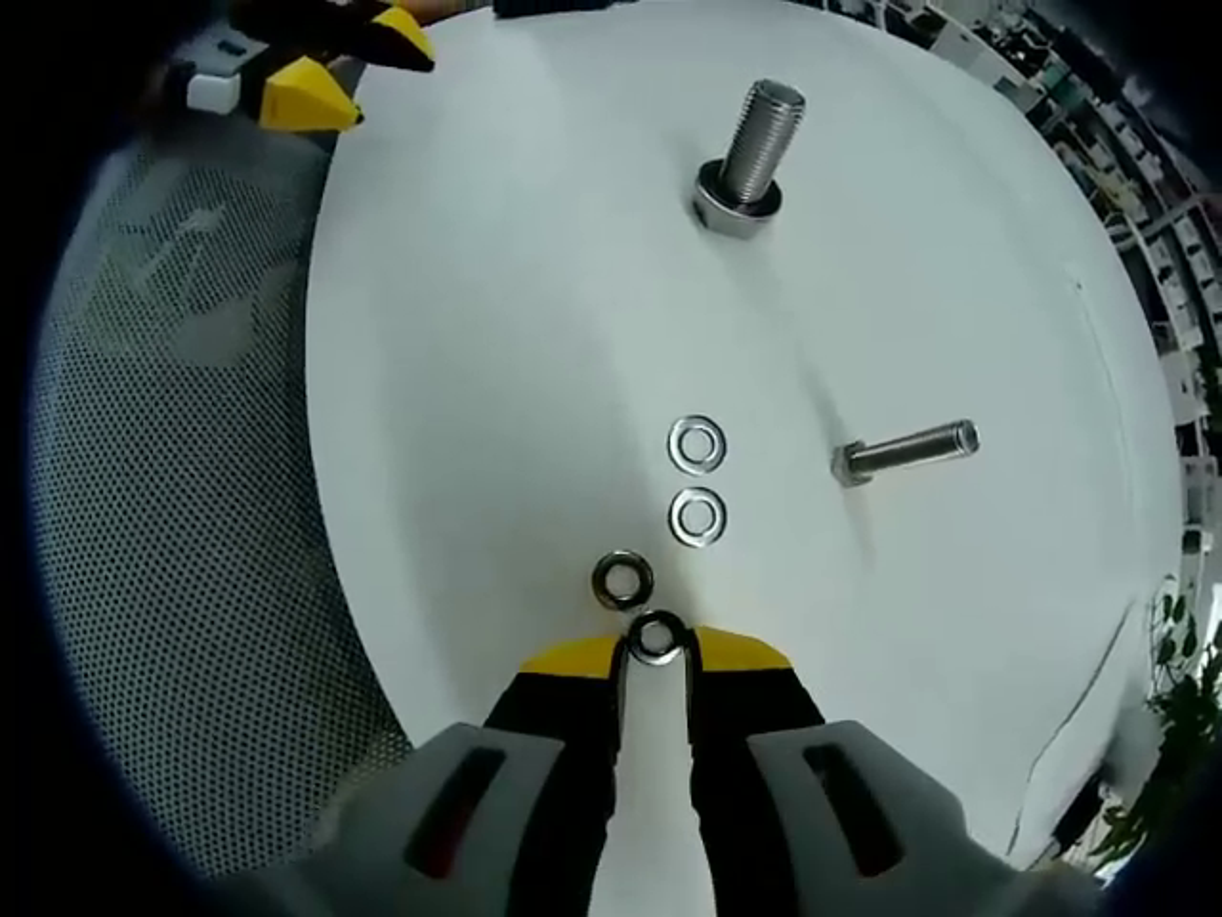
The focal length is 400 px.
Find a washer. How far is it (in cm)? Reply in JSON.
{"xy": [694, 467], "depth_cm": 13.4}
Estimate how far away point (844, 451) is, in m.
0.136
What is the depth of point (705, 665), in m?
0.083
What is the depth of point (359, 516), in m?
0.123
